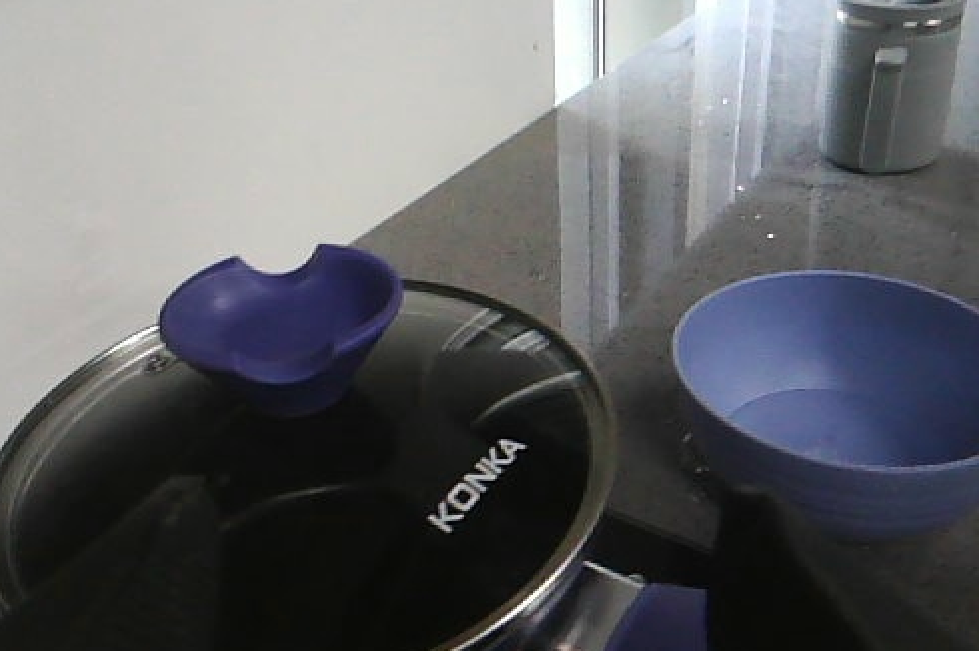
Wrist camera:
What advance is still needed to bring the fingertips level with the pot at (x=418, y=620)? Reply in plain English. The pot at (x=418, y=620) lies ahead of the gripper tips, along the gripper axis, by 7.4 cm.
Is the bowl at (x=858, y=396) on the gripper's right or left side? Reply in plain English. Compared with the jaws, the bowl at (x=858, y=396) is off to the right.
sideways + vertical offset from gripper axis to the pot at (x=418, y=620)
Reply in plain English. To center the pot at (x=418, y=620) on the tool axis, the gripper moves 1.0 cm left and 7.1 cm down.
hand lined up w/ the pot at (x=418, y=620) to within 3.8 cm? no
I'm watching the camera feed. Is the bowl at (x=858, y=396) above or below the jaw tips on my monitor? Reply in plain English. In the shot, the bowl at (x=858, y=396) is above the jaw tips.
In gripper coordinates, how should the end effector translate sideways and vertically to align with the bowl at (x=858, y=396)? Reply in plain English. To line the gripper up with the bowl at (x=858, y=396) in its own frame, it should move 19.3 cm right and 15.4 cm down.
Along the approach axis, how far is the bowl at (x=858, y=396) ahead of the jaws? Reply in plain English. For the fingertips to be even with the bowl at (x=858, y=396), the arm must advance 33.0 cm.
